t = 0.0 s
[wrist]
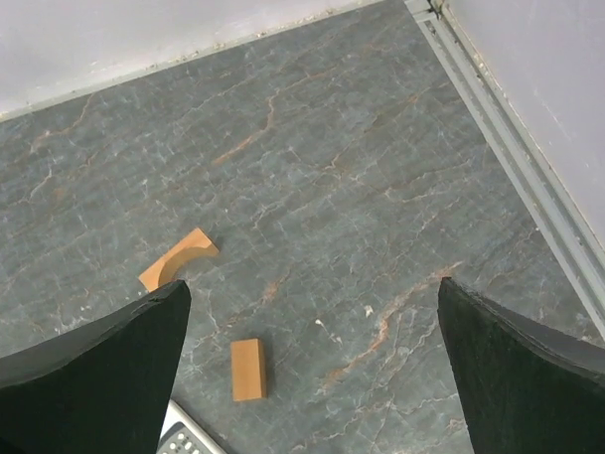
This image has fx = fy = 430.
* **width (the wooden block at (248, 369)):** 3 cm
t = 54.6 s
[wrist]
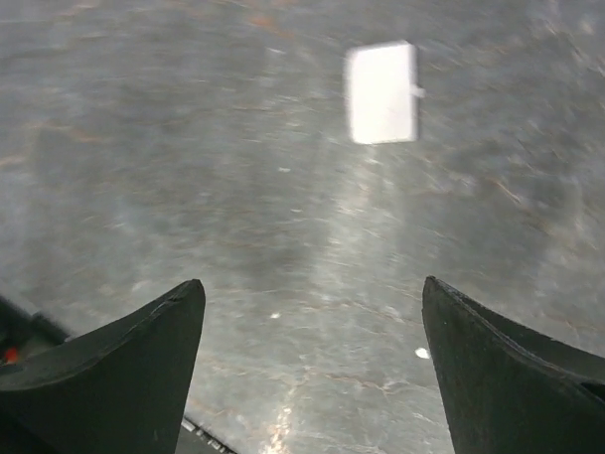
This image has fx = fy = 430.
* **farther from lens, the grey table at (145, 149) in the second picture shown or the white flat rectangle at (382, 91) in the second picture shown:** the grey table
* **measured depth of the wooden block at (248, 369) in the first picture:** 37 cm
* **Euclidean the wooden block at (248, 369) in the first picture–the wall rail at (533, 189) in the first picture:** 33 cm
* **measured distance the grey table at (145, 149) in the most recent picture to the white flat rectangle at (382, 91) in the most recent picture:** 18 cm
